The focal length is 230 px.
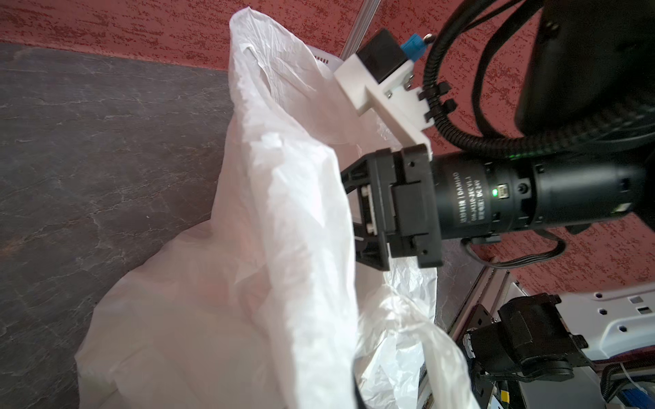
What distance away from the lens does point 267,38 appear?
6.91 inches

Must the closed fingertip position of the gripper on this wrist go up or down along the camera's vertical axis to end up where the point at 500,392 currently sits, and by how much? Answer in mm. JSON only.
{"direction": "down", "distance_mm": 237}

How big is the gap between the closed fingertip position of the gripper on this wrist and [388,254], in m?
0.06

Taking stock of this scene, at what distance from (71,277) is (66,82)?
311 mm

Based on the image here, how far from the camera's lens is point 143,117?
381 millimetres

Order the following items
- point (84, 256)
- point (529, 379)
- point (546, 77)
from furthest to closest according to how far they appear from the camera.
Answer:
point (529, 379) > point (84, 256) > point (546, 77)

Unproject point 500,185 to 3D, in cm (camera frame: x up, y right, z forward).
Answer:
(0.9, 10.0, 13.1)

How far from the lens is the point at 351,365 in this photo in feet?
0.23

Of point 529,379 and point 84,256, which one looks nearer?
point 84,256

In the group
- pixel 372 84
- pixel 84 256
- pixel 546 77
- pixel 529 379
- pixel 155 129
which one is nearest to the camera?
pixel 546 77

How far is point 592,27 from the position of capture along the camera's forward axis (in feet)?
0.29

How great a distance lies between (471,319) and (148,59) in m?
0.81

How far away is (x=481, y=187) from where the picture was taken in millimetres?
132

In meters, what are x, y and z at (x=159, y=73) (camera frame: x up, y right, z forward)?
(0.245, -0.332, 0.462)

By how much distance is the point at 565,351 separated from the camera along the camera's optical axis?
0.872ft

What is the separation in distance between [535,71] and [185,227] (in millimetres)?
359

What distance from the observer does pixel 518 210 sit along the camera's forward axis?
0.13 m

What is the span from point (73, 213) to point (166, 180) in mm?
102

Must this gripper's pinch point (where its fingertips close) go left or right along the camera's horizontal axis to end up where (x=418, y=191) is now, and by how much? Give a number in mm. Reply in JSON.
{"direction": "right", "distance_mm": 50}

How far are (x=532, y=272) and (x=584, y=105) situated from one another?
2.148ft

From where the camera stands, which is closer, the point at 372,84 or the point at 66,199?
the point at 372,84

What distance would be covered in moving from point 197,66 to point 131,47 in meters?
0.12

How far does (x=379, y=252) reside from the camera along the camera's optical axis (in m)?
0.13

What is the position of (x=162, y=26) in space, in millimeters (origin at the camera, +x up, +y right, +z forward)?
(332, -326, 462)

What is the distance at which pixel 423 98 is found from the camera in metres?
0.15

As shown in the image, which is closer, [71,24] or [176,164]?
[176,164]

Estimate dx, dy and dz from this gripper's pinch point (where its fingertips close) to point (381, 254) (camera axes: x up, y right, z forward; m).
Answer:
(0.023, 0.032, 0.034)
